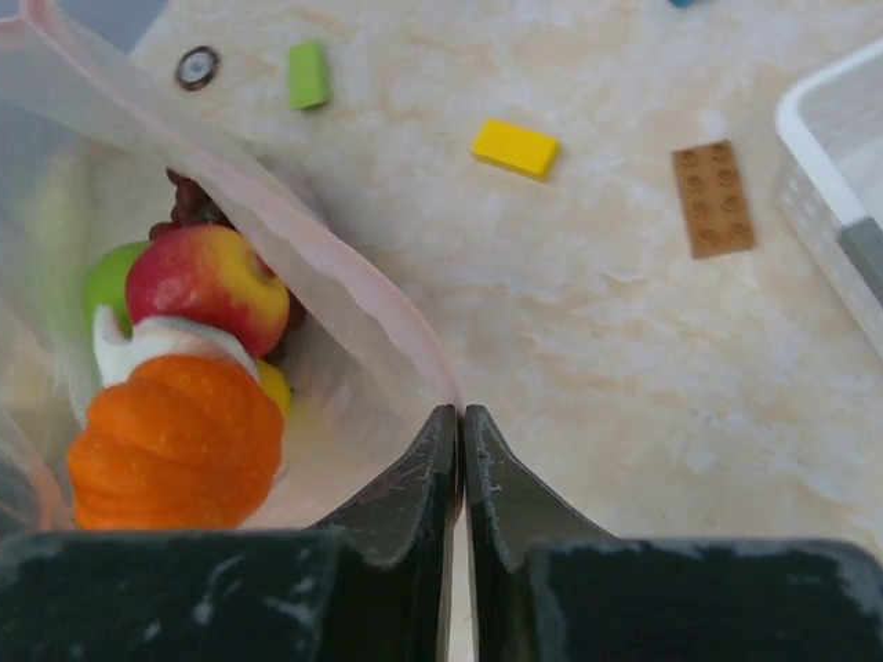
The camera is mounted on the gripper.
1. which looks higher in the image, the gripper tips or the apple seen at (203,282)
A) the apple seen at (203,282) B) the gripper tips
A) the apple seen at (203,282)
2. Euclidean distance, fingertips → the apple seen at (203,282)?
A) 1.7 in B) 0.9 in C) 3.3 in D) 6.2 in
D) 6.2 in
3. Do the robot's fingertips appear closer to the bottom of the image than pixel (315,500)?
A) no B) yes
A) no
